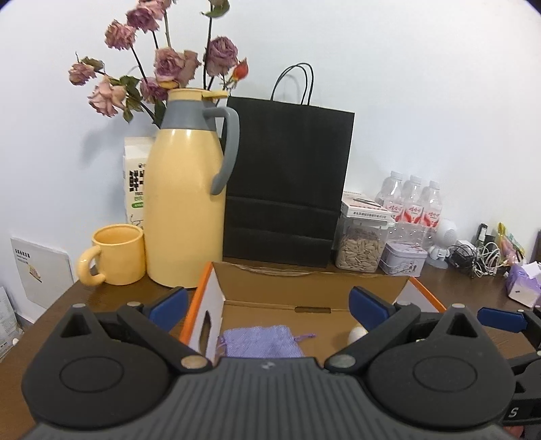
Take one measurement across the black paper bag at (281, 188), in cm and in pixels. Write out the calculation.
Real size ~ 32.9 cm
Edge pixels: (273, 263), (291, 103)
Apparent size = sqrt((291 - 273)**2 + (263 - 103)**2) = 161 px
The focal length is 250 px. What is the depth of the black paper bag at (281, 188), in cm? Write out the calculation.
Distance from the camera = focal length * real size / apparent size = 250 * 32.9 / 161 = 51.1 cm
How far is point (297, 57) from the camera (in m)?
0.502
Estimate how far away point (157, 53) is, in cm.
31.3
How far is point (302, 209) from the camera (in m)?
0.502
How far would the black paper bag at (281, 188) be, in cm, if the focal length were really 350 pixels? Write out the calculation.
Distance from the camera = focal length * real size / apparent size = 350 * 32.9 / 161 = 71.5 cm
